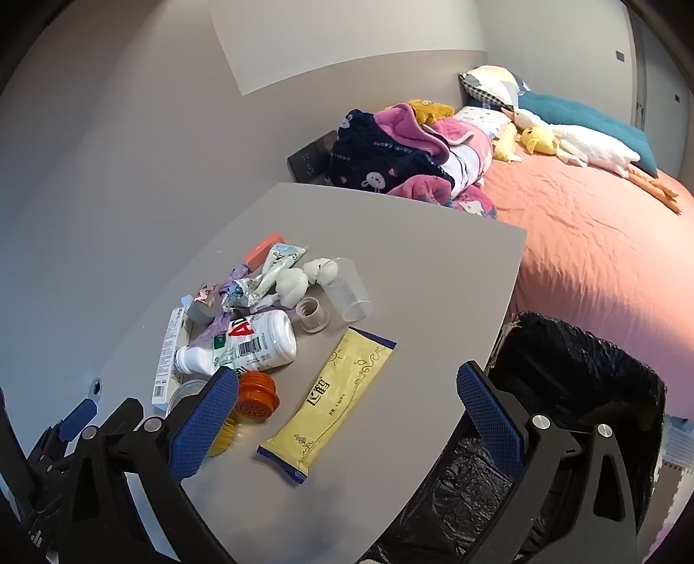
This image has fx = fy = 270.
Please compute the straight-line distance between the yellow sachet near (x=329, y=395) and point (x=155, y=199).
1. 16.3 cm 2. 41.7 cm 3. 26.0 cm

2

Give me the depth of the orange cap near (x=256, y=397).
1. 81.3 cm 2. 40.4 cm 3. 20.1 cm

3

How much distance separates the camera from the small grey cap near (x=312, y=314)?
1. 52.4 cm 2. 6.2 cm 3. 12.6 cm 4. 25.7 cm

4

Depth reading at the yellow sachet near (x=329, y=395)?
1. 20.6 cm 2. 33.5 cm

1

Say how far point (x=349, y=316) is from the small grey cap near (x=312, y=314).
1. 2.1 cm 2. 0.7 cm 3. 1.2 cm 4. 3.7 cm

4

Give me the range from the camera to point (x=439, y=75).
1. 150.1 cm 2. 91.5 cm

2

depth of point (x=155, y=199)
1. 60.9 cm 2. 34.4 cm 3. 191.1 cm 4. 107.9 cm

2

